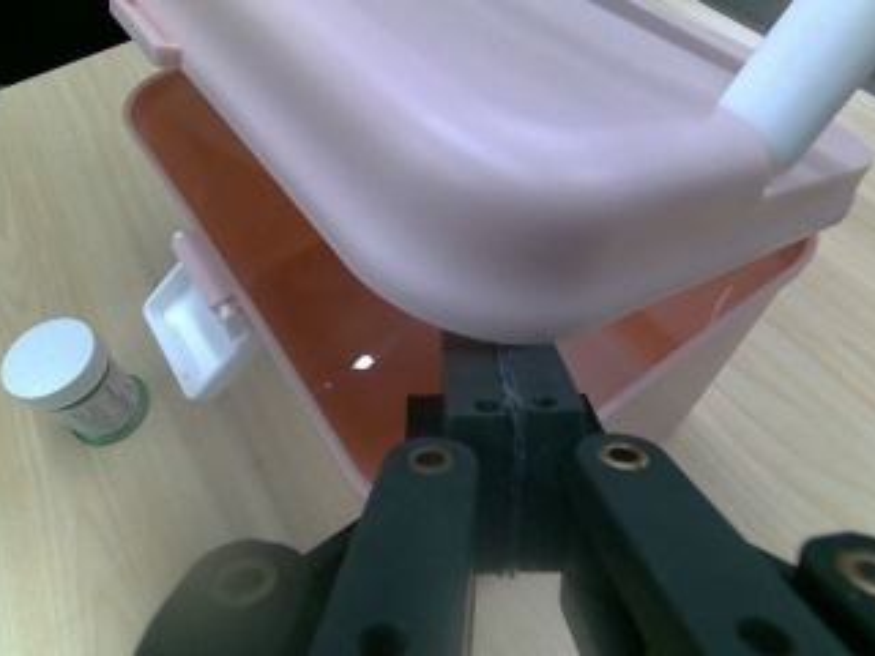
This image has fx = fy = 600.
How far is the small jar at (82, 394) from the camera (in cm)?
26.9
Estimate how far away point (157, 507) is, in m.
0.271
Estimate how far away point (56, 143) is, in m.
0.425
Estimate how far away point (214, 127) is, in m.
0.264
